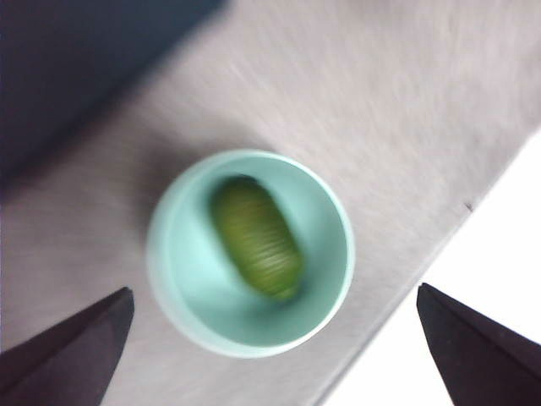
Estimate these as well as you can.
<question>How far in front of the tool tip does the avocado at <256, 238> sit along the gripper's pointing direction, ignoring sideways offset?</question>
<answer>111 millimeters ahead.</answer>
<question>How far is the bowl at <334, 245> from the end of the gripper fingers?</question>
<answer>roughly 138 millimeters</answer>
<question>The avocado at <256, 238>, relative to the gripper: left side or right side?</question>
<answer>Left for the avocado at <256, 238>.</answer>
